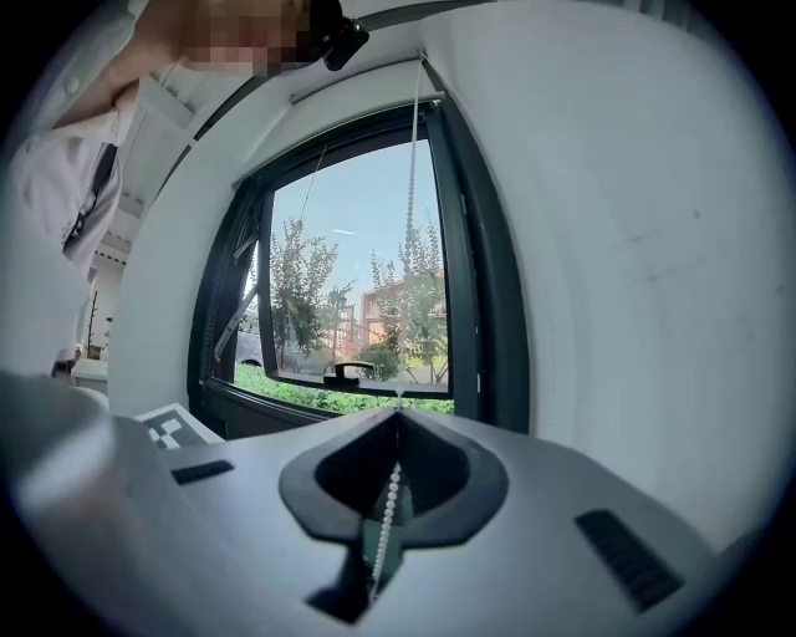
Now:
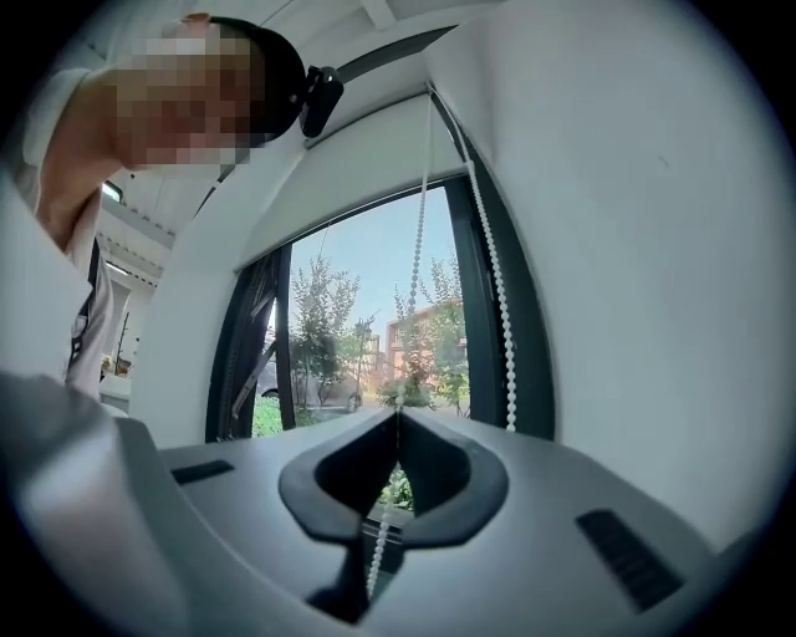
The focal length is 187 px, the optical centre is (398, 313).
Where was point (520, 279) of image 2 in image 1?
[484, 187]
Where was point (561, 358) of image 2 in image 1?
[516, 223]
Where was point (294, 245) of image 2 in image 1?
[276, 193]
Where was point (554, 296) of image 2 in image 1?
[506, 185]
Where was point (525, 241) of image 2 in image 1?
[487, 162]
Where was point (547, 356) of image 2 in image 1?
[507, 232]
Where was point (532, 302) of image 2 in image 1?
[493, 200]
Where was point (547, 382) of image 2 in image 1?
[510, 249]
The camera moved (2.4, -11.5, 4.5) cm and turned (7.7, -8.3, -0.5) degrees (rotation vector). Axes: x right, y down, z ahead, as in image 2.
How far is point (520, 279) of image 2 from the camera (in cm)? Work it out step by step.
Same point in image 1: (484, 187)
Lens distortion: too large to triangulate
Depth ~ 18.8 cm
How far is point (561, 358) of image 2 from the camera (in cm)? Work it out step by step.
Same point in image 1: (516, 223)
Lens distortion: too large to triangulate
Depth ~ 12.4 cm
